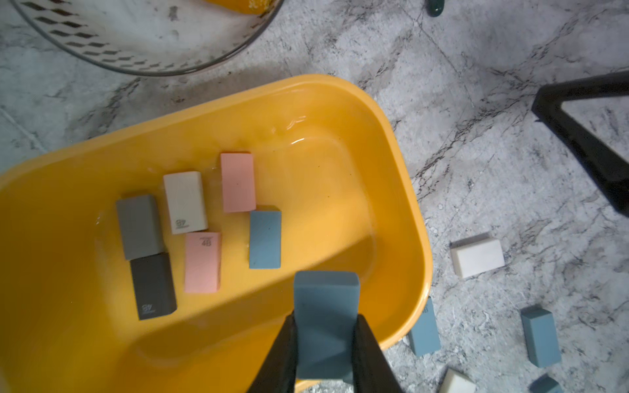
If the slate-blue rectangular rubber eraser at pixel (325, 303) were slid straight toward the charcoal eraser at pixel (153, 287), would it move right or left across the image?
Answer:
left
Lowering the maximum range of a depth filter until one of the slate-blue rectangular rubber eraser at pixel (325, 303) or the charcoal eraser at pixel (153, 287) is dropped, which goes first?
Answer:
the charcoal eraser
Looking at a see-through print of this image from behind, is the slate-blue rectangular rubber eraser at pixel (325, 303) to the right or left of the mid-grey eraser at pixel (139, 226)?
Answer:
left
